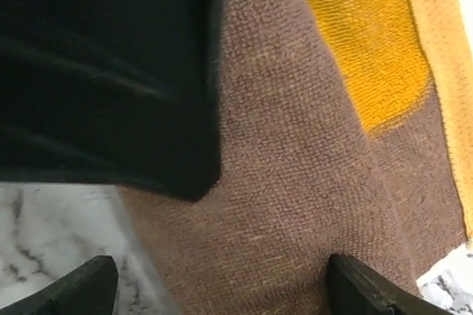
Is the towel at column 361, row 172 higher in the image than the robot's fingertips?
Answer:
Yes.
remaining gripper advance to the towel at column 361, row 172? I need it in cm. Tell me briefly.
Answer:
Approx. 1.4 cm.
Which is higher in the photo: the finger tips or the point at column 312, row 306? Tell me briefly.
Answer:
The finger tips are higher in the photo.
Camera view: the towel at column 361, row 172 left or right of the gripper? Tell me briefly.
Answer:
Right, as far as I can tell.
